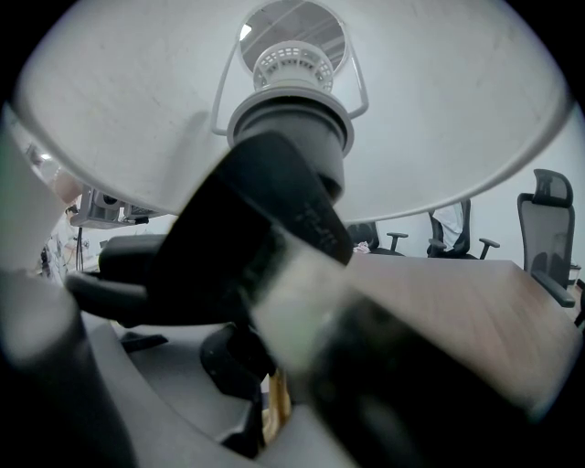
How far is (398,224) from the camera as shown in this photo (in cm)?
131.4

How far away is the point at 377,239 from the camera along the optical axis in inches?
56.26

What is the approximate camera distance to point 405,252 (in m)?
1.291

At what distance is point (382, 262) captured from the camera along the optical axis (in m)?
0.426

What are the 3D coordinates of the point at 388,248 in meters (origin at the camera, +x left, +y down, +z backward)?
(-1.123, 0.184, -1.423)

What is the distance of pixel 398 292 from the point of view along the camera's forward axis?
0.867 feet

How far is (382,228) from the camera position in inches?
57.02

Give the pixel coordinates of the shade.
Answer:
[440,120]

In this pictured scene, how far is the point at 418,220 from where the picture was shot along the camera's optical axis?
1.162 meters

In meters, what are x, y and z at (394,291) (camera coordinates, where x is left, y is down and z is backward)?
(-0.245, 0.140, -0.272)

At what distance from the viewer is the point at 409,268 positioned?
1.160 feet
